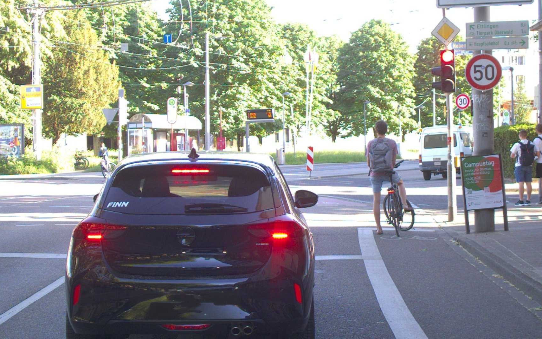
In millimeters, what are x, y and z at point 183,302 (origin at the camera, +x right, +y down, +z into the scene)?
(-555, 836, 6867)

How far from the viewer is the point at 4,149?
61.8 m

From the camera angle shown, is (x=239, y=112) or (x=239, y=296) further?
(x=239, y=112)

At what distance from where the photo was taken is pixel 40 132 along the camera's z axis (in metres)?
61.5

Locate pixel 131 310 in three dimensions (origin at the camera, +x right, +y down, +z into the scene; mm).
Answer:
(-916, 919, 7120)

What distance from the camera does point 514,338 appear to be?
8.54 m

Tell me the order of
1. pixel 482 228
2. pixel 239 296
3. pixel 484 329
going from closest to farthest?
pixel 239 296 < pixel 484 329 < pixel 482 228

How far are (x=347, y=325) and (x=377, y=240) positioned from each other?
7777 millimetres

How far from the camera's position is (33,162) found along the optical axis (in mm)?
55383

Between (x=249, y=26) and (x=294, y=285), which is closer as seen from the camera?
(x=294, y=285)

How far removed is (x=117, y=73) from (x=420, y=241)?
4840 cm

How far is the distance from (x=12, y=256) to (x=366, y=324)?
649 centimetres

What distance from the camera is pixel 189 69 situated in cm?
7387

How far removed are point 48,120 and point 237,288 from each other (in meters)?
50.2

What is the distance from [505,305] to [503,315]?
56 centimetres

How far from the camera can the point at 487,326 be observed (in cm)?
904

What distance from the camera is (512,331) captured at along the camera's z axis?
8.86 m

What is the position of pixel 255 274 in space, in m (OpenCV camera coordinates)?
(-0.10, 0.67, 6.97)

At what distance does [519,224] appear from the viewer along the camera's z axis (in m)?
19.5

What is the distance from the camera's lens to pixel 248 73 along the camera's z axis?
7735 cm

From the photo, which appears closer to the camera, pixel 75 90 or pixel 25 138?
pixel 25 138

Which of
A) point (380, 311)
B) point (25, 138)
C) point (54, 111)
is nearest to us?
point (380, 311)

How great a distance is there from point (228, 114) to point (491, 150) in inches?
1535
